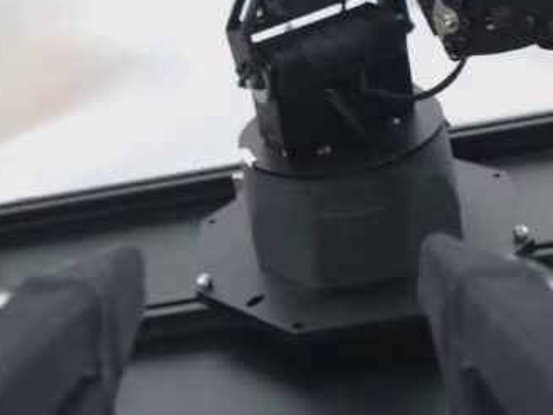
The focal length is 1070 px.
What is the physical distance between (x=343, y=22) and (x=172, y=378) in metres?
0.22

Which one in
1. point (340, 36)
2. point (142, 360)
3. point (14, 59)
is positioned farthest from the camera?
point (14, 59)

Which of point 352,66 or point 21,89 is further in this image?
point 21,89

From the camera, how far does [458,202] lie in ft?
2.12

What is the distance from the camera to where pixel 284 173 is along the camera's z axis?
23.52 inches

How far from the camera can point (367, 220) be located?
0.60m

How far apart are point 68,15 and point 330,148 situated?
0.27m

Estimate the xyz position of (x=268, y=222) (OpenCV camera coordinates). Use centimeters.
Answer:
(-0.5, 0.9, 62.1)

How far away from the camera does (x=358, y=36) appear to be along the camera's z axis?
552 millimetres

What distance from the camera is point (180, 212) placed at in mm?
794

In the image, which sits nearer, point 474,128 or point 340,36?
point 340,36

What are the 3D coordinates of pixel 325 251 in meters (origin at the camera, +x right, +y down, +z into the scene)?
(0.028, 0.025, 0.610)

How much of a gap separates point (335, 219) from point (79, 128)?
0.975ft

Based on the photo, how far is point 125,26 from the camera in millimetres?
791

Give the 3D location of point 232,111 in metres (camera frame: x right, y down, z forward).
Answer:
(-0.034, -0.074, 0.834)

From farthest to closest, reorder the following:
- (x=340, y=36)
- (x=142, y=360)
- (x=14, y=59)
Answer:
(x=14, y=59)
(x=142, y=360)
(x=340, y=36)

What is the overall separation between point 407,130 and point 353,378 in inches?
5.73

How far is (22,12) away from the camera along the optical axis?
772mm

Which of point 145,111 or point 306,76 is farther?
point 145,111

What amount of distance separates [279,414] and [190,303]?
11.2cm

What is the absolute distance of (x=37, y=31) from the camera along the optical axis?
0.78 metres

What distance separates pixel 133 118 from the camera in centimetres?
82.7
